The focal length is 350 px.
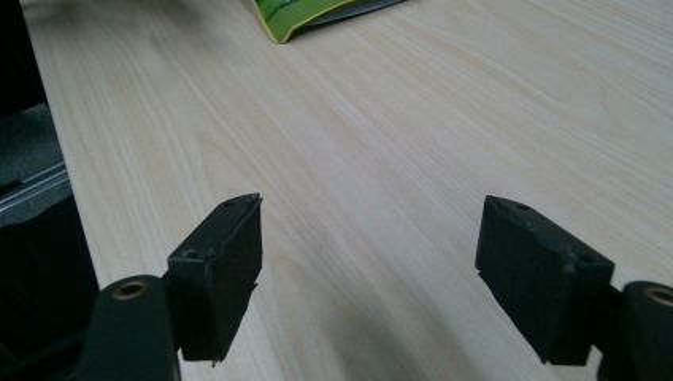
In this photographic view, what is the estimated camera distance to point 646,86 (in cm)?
17.5

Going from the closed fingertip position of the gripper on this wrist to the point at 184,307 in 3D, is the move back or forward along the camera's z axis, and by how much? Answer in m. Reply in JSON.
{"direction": "back", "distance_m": 0.045}

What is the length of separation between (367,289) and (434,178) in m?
0.06

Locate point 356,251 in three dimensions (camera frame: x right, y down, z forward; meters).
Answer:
(0.009, 0.026, 0.145)

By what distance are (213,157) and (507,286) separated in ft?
0.49

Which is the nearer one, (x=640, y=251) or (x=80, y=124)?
(x=640, y=251)

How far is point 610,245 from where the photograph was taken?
135 mm

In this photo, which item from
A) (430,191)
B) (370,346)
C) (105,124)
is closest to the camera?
(370,346)

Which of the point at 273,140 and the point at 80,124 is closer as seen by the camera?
the point at 273,140

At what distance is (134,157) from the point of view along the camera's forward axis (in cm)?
18.6

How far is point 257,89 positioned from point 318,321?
0.456 feet

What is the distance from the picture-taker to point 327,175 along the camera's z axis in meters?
0.17

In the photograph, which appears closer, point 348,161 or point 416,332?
point 416,332

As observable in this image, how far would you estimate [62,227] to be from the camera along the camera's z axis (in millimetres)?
271

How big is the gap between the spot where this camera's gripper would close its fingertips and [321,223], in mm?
45

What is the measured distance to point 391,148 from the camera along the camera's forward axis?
0.17 m

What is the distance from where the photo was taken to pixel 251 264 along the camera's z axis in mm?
90

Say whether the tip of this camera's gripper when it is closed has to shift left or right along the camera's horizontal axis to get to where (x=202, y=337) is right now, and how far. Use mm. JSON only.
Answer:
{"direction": "left", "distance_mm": 36}

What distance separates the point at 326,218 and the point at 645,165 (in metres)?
0.14

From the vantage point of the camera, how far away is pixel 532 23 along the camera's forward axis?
0.694 ft

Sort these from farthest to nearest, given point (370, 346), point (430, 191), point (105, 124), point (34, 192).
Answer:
point (34, 192)
point (105, 124)
point (430, 191)
point (370, 346)

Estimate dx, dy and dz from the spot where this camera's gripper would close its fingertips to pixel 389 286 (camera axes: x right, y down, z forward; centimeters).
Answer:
(1.2, 3.1, 2.3)

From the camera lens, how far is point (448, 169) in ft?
0.53

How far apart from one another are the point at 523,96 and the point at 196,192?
0.17 meters

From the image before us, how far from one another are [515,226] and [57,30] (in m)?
0.35

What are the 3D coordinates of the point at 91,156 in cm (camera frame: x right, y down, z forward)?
(-13.6, -1.9, 19.0)

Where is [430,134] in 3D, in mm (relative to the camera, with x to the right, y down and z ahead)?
(48, -28, 174)
